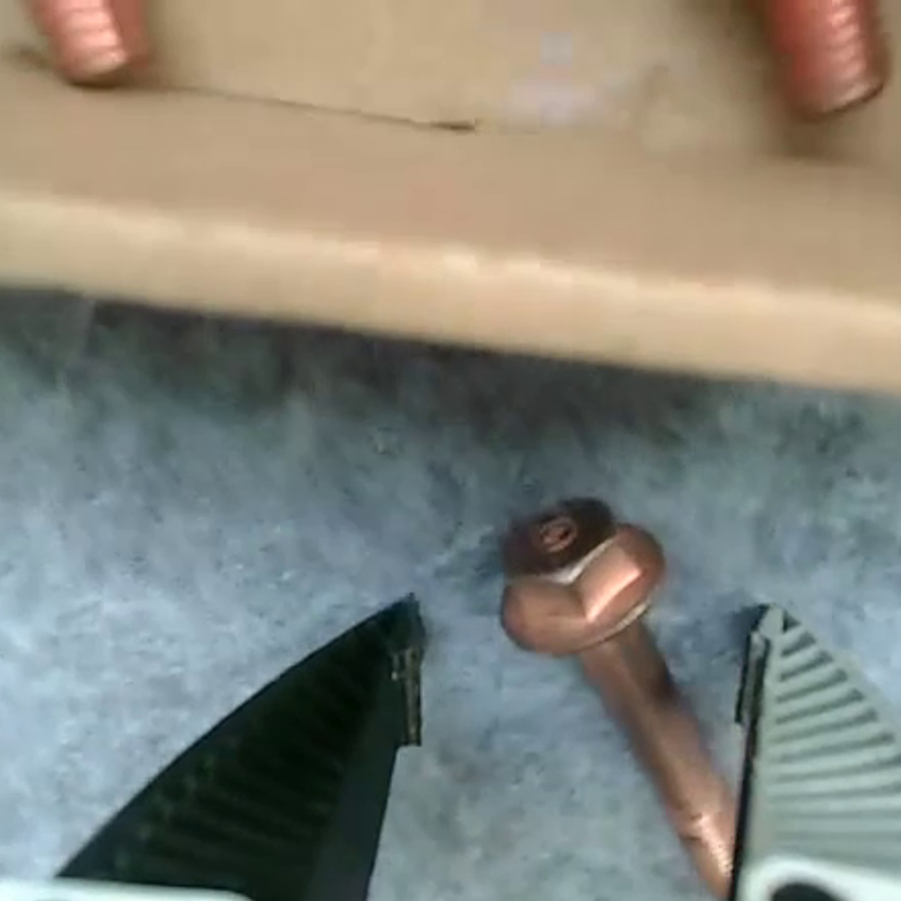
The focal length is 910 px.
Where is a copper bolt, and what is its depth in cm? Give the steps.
Location: (828, 41)
Endpoints: (778, 57), (887, 57)
Apparent size = 887 - 778 = 109 px
Actual size ≈ 1.0 cm
Depth = focal length * actual size / apparent size = 910 * 1.0 / 109 = 8.3 cm
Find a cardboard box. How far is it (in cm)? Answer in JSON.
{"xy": [552, 177], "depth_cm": 7.9}
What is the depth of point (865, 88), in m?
0.089
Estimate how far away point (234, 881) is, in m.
0.082
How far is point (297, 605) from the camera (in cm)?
13.0
